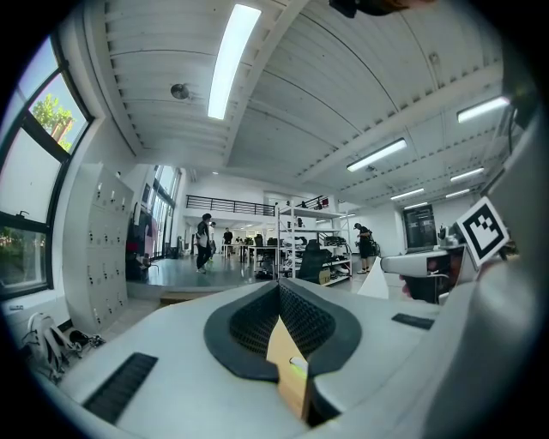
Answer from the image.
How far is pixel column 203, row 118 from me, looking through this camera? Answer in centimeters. Roughly 138.2 cm.
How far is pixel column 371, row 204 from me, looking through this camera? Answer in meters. 4.342 m from the camera.
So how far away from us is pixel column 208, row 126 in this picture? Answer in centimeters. It's 152.9 cm away.
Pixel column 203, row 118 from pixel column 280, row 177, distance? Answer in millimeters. Around 1936 mm.
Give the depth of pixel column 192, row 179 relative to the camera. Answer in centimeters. About 368.9 cm.
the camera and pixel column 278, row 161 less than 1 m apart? No
